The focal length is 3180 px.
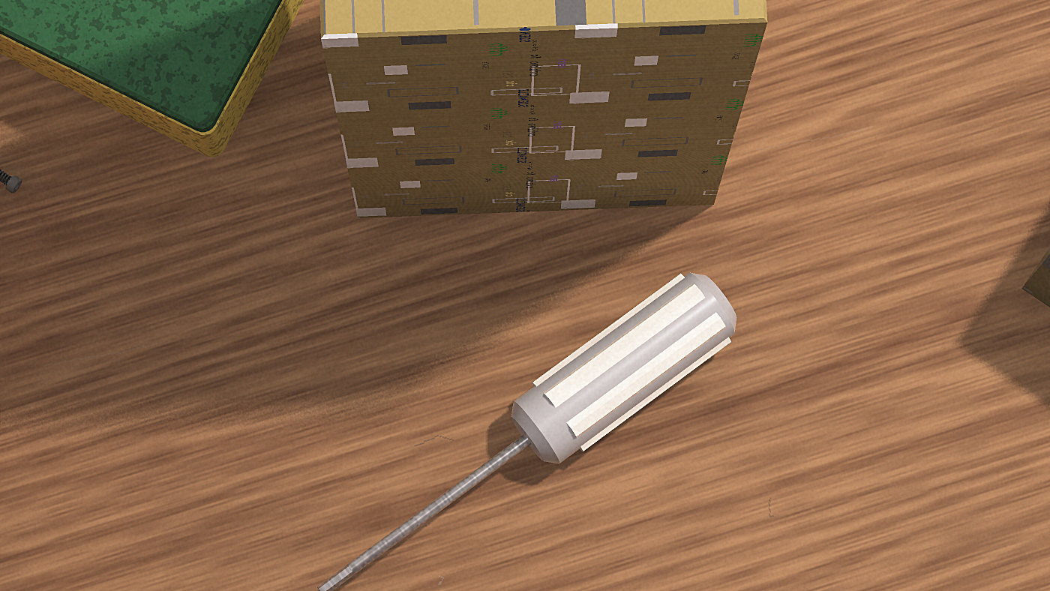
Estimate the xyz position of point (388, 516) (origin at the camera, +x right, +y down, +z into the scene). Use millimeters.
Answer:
(-37, 59, 856)

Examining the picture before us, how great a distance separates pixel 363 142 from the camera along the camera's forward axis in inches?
30.98

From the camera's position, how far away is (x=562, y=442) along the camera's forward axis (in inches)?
33.12

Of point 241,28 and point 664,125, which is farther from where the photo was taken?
point 241,28

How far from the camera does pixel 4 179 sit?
2.853 feet

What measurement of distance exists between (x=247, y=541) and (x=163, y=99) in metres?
0.121

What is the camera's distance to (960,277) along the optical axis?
0.870 meters

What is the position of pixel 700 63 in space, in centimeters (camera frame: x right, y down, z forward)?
(4.0, -5.3, 72.7)

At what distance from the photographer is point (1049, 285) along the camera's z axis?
84.9 centimetres

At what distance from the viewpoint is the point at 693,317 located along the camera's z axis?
0.845m

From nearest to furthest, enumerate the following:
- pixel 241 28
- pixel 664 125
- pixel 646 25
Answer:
pixel 646 25 < pixel 664 125 < pixel 241 28

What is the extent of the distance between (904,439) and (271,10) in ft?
0.676

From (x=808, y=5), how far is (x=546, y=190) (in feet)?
0.321

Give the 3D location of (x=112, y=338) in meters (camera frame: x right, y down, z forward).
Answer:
(-0.112, 0.012, 0.865)

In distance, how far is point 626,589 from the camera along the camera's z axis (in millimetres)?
852

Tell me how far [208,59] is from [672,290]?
0.453ft

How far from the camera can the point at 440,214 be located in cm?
87.0

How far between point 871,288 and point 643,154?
93mm

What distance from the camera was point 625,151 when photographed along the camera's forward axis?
807mm

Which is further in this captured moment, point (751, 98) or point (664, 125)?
point (751, 98)

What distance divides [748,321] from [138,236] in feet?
0.553

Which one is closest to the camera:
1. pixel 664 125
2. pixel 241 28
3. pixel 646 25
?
pixel 646 25

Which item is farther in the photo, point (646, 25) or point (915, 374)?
point (915, 374)
